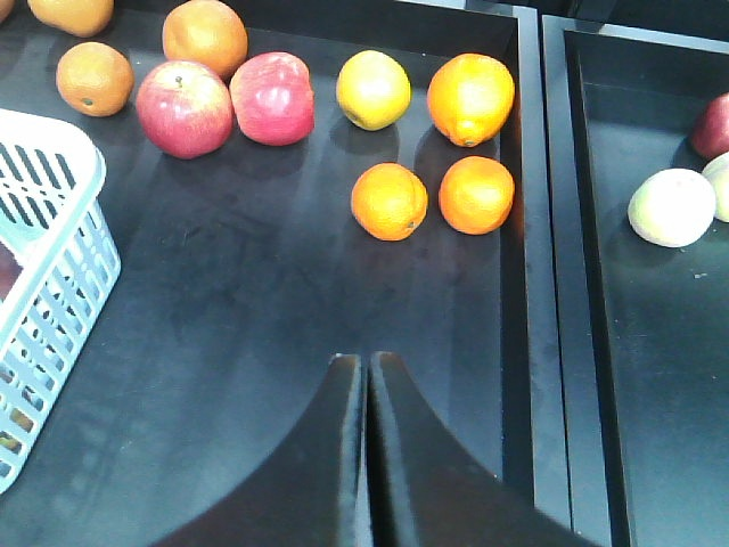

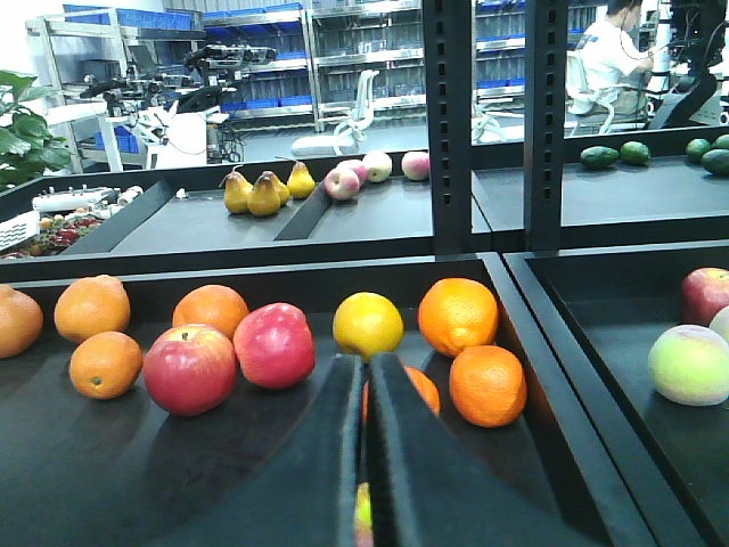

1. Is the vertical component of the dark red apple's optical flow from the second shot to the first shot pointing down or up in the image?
up
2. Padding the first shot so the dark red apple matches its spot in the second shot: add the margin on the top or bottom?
top
